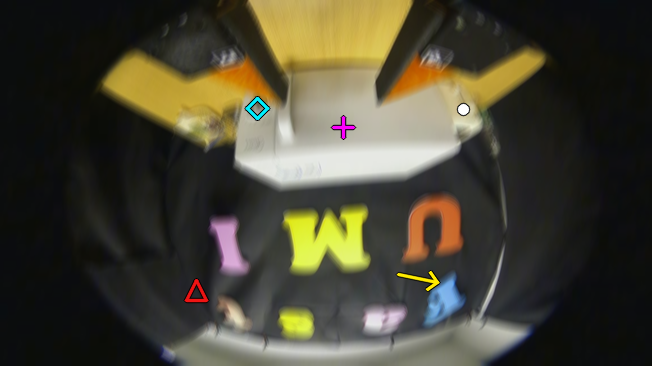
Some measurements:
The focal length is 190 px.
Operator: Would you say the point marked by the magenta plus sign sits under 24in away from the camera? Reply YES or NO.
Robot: YES
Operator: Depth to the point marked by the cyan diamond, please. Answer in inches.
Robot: 11.3in
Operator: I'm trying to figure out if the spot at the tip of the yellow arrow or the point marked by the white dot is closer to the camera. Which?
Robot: The point marked by the white dot
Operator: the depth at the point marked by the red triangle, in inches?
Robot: 27.0in
